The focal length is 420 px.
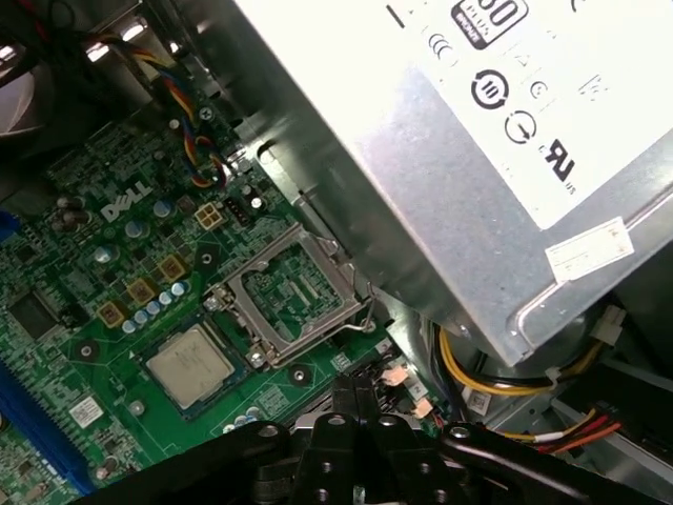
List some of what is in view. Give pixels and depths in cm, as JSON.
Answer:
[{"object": "cpu", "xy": [190, 365], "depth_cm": 20.3}]

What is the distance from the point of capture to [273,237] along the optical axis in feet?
0.69

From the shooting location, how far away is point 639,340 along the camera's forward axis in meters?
0.22

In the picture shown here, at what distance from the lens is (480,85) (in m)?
0.07

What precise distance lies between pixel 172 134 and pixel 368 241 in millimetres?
131

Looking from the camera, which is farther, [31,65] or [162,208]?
[162,208]

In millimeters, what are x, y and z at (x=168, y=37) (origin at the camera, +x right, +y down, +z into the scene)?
(-78, -105, 194)

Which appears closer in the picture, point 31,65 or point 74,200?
point 31,65

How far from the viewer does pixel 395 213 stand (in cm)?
7.1

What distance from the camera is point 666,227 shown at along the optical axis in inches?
2.90

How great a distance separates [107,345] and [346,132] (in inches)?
7.45

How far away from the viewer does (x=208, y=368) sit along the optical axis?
20.4cm

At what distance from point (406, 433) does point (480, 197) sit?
0.223ft

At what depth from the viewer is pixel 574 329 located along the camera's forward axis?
233 mm

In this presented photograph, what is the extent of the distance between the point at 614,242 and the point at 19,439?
0.26m

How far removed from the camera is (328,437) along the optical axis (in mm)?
100

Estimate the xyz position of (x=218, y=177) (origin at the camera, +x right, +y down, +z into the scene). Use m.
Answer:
(-0.057, -0.040, 0.203)
